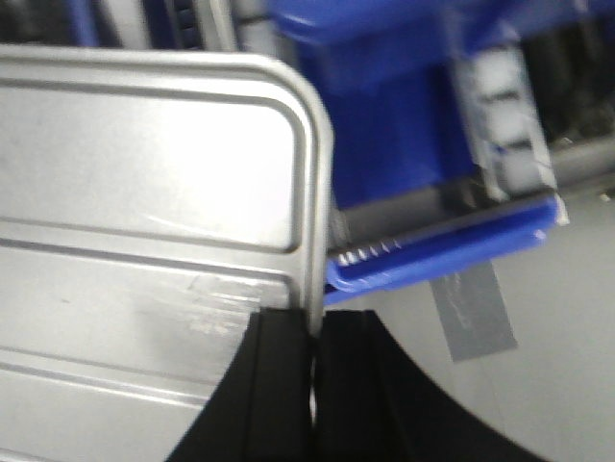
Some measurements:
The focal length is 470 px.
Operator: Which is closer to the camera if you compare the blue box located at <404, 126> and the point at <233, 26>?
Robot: the point at <233, 26>
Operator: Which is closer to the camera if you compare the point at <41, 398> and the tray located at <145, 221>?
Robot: the tray located at <145, 221>
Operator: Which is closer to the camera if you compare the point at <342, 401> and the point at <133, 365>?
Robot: the point at <342, 401>
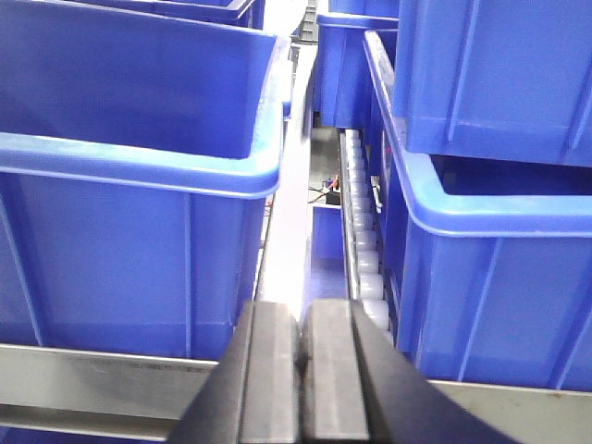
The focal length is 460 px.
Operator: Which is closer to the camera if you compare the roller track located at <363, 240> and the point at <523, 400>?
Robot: the point at <523, 400>
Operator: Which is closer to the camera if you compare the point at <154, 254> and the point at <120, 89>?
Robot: the point at <154, 254>
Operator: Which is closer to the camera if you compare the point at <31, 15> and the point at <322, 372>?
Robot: the point at <322, 372>
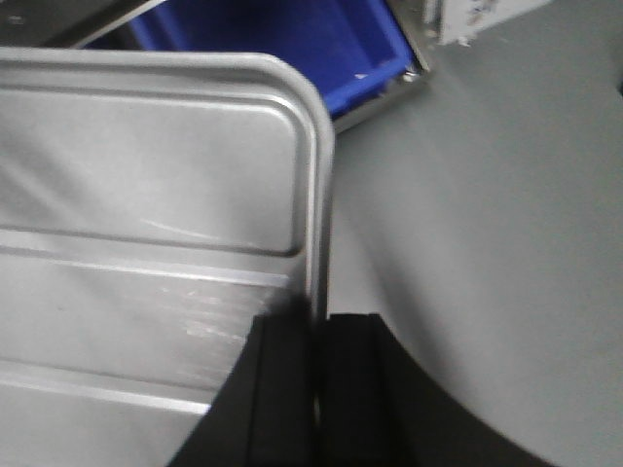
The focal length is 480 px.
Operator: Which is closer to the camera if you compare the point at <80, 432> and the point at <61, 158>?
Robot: the point at <61, 158>
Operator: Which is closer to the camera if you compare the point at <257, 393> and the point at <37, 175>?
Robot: the point at <257, 393>
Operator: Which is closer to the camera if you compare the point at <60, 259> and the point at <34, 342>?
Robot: the point at <60, 259>
